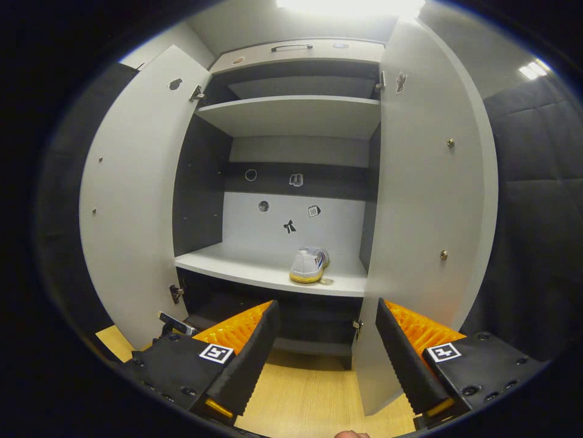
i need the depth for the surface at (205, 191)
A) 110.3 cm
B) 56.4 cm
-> B) 56.4 cm
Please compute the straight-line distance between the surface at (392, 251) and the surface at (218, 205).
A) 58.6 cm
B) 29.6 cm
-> A) 58.6 cm
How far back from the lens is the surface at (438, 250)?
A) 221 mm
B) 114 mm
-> B) 114 mm
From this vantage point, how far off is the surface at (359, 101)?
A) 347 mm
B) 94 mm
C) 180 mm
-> A) 347 mm
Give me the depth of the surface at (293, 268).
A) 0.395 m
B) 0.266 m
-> A) 0.395 m
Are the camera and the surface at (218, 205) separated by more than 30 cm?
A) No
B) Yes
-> B) Yes
